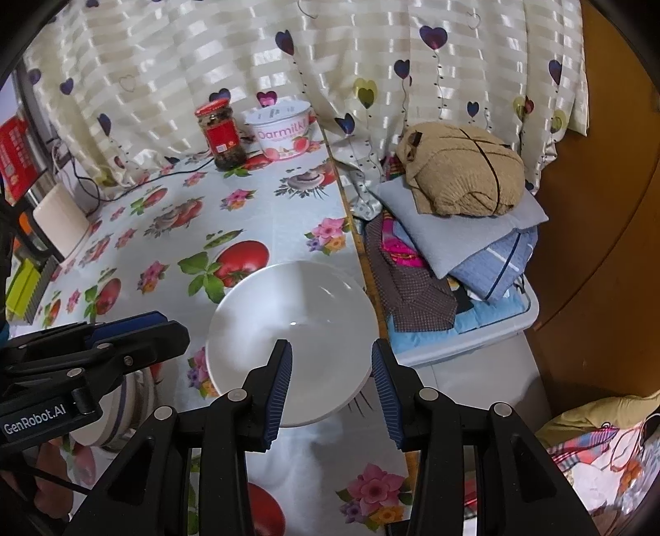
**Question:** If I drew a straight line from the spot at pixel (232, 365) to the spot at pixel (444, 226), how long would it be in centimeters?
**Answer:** approximately 45.6 centimeters

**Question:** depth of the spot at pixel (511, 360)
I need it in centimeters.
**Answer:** approximately 75.2 centimeters

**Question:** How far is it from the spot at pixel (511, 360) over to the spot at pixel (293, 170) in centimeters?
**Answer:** approximately 96.8 centimeters

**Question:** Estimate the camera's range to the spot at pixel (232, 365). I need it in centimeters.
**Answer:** approximately 15.2 centimeters

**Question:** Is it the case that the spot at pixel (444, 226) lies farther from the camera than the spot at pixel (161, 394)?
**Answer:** yes

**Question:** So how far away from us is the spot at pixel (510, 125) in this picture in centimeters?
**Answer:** approximately 44.8 centimeters

